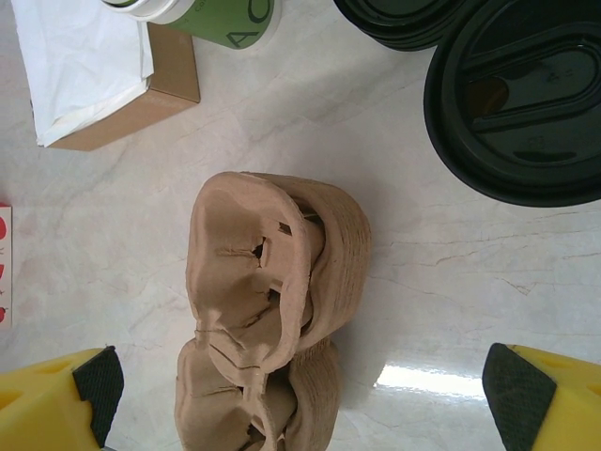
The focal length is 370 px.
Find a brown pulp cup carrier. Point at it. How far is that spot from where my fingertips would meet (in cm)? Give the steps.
Where the fingertips would meet: at (302, 366), depth: about 9.3 cm
Brown pulp cup carrier: at (272, 310), depth: about 24.1 cm
Forward = object depth - fingertip depth = 24.1 - 9.3 = 14.8 cm
Right of the fingertips: about -1.7 cm
Down from the fingertips: about 1.9 cm
Total distance = sqrt(forward^2 + right^2 + down^2) = sqrt(14.8^2 + (-1.7)^2 + 1.9^2) = 15.0 cm
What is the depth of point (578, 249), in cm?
22.0
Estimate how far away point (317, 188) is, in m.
0.217
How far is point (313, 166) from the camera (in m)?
0.307
